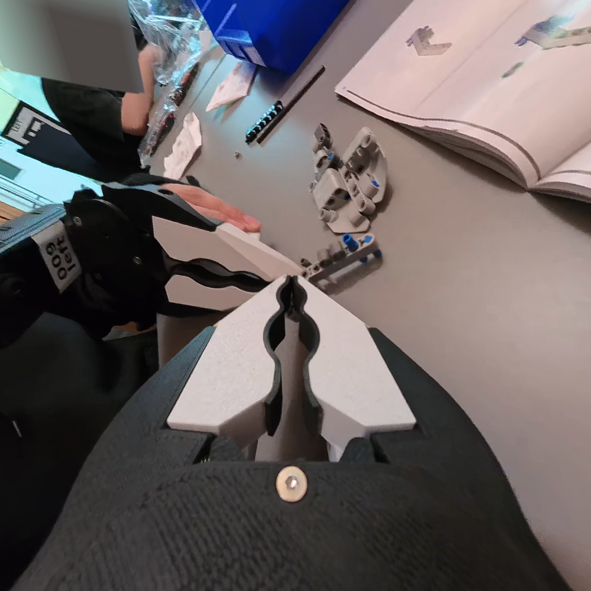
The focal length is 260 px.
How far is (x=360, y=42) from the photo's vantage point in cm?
24.6

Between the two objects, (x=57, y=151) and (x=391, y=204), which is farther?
(x=57, y=151)

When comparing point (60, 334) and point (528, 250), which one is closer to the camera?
point (528, 250)

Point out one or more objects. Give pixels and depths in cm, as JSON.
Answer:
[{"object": "black beam", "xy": [263, 121], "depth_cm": 30.5}, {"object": "larger grey sub-assembly", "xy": [348, 184], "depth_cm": 17.5}, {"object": "open instruction booklet", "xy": [487, 89], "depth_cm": 13.2}, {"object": "blue bin", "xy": [266, 22], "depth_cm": 26.8}]

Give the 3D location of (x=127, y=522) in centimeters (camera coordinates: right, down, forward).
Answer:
(-2.9, 3.9, 4.3)

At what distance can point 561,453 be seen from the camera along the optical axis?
0.085 m

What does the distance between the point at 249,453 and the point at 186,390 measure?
0.336 ft

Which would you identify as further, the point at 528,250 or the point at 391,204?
the point at 391,204

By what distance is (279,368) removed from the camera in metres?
0.078

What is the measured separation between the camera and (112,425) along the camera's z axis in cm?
6.2

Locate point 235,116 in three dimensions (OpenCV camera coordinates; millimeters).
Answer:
(-86, -257, 383)

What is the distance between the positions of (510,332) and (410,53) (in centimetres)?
20.9

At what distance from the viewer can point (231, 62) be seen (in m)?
0.500

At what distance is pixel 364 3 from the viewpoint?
0.877 ft

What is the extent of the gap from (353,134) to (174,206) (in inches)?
5.76

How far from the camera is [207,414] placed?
0.212 ft

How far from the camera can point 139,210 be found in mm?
157

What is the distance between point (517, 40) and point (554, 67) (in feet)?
0.135
